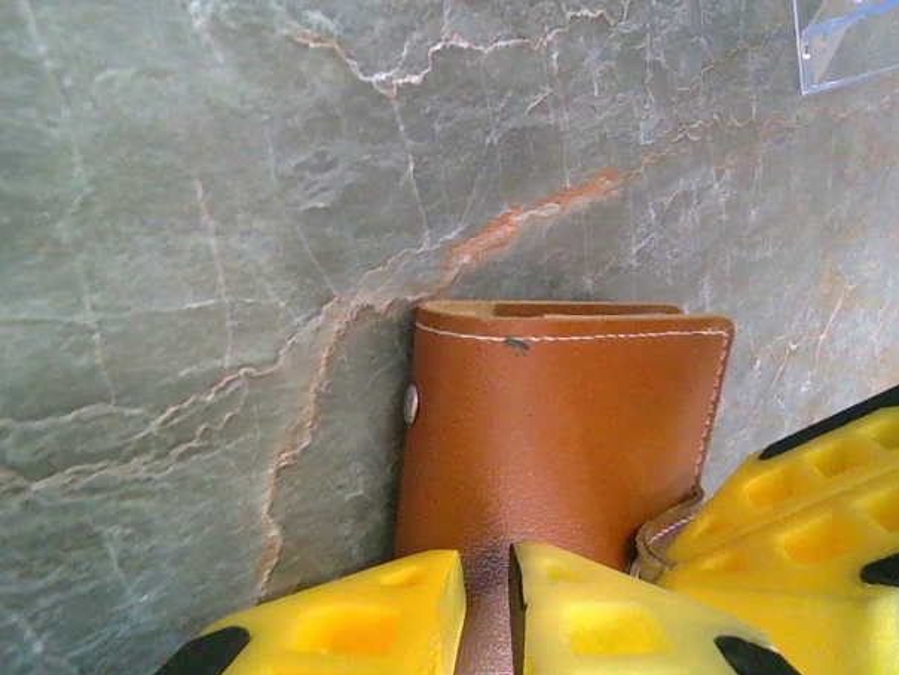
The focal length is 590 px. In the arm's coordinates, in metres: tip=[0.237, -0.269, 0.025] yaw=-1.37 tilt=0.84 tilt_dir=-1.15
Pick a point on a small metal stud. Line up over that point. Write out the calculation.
Small metal stud: pixel (413, 399)
Spot straight below the gripper: (474, 574)
Error right in the picture ≈ -0.001 m
Error up in the picture ≈ 0.028 m
Picture right, in the arm's axes = (cos(yaw), sin(yaw)) = (cos(-1.37), sin(-1.37)) = (0.199, -0.980)
Picture up, in the arm's axes = (-sin(yaw), cos(yaw)) = (0.980, 0.199)
Move = error right · picture right + error up · picture up = -0.001 · (0.199, -0.980) + 0.028 · (0.980, 0.199) = (0.027, 0.007) m
Target = tip + move = (0.237, -0.269) + (0.027, 0.007) = (0.264, -0.262) m
Length of the move = √(0.027² + 0.007²) = 0.028 m
Lined up before moving (within 0.02 m)? 0.028 ≥ 0.02, so no
